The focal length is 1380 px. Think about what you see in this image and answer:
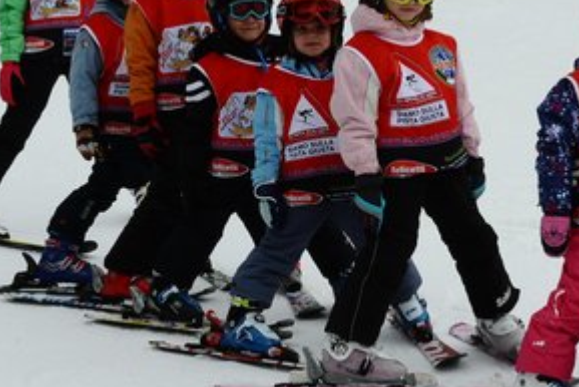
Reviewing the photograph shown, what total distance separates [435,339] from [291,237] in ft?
2.66

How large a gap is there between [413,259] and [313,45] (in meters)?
2.06

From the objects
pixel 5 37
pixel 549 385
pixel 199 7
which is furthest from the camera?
pixel 5 37

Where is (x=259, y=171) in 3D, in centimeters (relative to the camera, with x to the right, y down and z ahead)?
(-13, -9, 584)

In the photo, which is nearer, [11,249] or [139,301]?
[139,301]

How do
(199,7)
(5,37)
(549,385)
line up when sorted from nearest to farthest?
1. (549,385)
2. (199,7)
3. (5,37)

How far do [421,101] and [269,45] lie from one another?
999mm

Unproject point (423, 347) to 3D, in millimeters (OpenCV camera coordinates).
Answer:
(594, 683, 6073)

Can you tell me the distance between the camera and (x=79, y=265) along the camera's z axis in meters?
7.16

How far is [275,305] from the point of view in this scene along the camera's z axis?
6.98 meters

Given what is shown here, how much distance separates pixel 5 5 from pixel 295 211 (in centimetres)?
273

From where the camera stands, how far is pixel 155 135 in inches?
261

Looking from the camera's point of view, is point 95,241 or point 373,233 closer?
point 373,233

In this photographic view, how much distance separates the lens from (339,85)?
5444mm

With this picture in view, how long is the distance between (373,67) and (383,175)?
0.44 metres

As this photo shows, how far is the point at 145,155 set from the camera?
6875 mm

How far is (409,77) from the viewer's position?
549 centimetres

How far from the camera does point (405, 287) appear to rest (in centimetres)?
617

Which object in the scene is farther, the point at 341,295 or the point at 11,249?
the point at 11,249

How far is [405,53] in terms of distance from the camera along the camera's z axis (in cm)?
552

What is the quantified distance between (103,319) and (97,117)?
3.47ft

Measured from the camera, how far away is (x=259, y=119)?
19.3ft

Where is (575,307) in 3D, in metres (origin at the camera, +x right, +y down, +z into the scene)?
(1.10, 0.44, 5.25)
